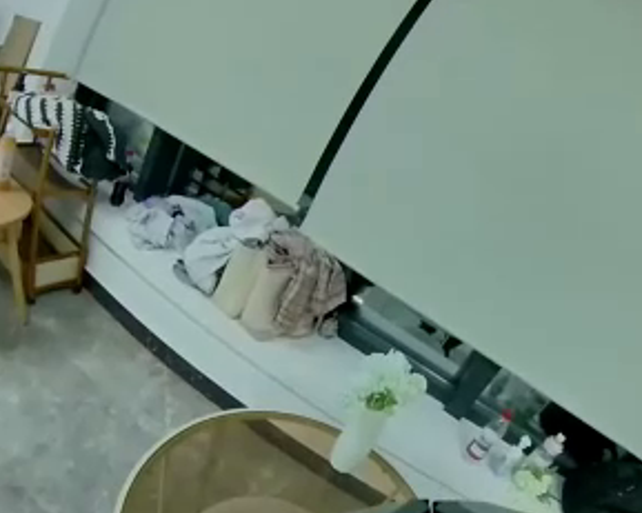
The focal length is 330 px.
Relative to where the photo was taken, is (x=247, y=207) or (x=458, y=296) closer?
(x=458, y=296)

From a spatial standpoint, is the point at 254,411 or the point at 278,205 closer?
the point at 254,411

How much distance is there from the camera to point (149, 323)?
133.5 cm

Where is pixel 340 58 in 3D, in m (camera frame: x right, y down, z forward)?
(0.035, -0.663, 1.116)

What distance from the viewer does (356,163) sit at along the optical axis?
1.116 meters

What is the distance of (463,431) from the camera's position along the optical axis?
38.53 inches

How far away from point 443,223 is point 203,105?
3.427 feet

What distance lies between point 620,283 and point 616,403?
0.415 m

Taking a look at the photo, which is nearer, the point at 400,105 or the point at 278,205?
the point at 400,105

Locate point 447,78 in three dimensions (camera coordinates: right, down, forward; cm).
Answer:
(34.9, -56.5, 96.9)

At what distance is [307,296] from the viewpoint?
1.073m

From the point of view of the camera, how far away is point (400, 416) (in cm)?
96.2

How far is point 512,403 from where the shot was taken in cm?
117.4

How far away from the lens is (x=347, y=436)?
0.601 meters

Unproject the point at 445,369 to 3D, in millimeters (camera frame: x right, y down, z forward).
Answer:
(498, 460, 1256)

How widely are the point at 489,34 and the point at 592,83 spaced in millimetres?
342

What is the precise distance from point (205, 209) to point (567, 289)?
1.432 metres

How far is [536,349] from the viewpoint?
86.0 centimetres

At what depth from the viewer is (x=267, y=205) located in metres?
1.278

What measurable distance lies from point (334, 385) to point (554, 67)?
3.902 feet

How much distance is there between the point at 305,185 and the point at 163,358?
0.869m
